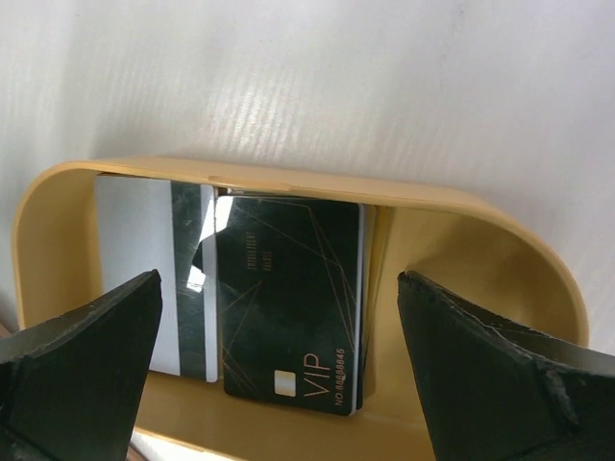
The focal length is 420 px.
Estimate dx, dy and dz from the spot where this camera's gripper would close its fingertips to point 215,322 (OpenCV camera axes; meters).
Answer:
(-0.026, 0.019, 0.014)

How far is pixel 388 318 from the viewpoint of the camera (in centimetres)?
16.4

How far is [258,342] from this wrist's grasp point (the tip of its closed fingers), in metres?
0.030

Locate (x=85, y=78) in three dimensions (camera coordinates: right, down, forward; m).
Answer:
(-0.097, -0.066, 0.174)

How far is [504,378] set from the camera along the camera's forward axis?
0.264 ft

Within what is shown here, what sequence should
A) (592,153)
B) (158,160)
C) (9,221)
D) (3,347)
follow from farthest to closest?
1. (9,221)
2. (158,160)
3. (592,153)
4. (3,347)

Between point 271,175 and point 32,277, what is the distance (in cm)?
10.5

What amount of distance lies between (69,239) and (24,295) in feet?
0.091

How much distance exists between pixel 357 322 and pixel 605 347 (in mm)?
86

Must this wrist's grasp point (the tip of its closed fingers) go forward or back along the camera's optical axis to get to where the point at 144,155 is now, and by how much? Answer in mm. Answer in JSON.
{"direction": "forward", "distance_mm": 26}

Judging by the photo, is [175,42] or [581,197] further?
[175,42]

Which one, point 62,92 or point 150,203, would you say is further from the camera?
point 62,92

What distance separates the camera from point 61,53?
0.571ft

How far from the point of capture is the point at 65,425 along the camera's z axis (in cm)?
8.1

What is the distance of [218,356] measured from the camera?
0.547 feet

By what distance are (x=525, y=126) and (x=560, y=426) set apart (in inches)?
4.09

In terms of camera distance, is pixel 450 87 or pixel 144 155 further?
pixel 144 155

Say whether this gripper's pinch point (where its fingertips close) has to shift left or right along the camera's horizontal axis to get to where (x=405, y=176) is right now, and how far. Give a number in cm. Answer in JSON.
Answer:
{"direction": "right", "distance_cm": 4.6}

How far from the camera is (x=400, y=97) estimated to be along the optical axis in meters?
0.147

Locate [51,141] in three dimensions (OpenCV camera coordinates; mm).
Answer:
(-119, -41, 185)

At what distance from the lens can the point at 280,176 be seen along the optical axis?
144 mm

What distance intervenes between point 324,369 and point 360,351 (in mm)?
16

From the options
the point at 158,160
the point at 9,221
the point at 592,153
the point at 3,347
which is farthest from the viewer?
the point at 9,221

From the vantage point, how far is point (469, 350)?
0.313 feet

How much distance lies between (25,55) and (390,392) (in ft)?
0.709

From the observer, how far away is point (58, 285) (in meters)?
0.169

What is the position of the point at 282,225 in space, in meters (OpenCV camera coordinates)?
(-0.009, -0.002, 0.146)
